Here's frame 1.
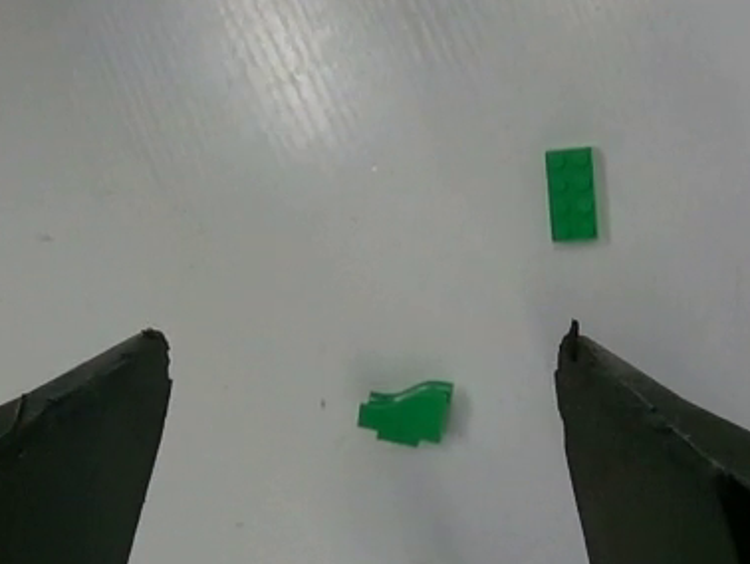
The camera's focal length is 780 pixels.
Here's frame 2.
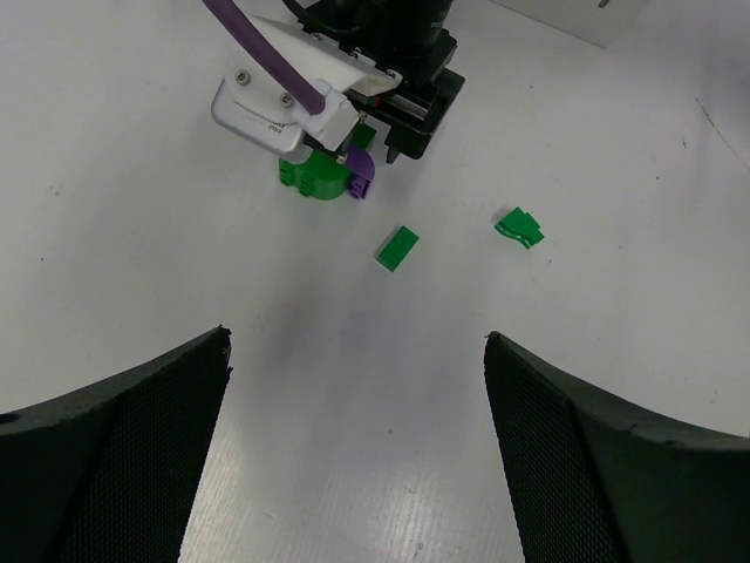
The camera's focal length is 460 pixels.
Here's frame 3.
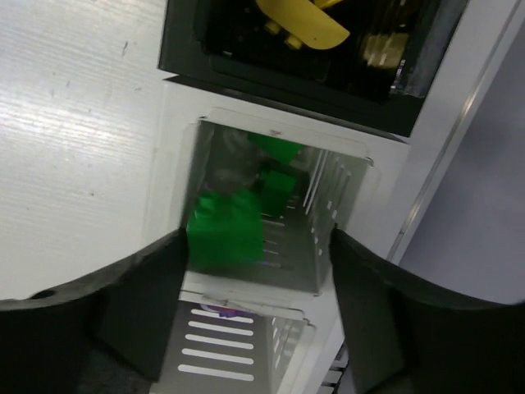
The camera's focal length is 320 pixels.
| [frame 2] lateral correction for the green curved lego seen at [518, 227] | Right |
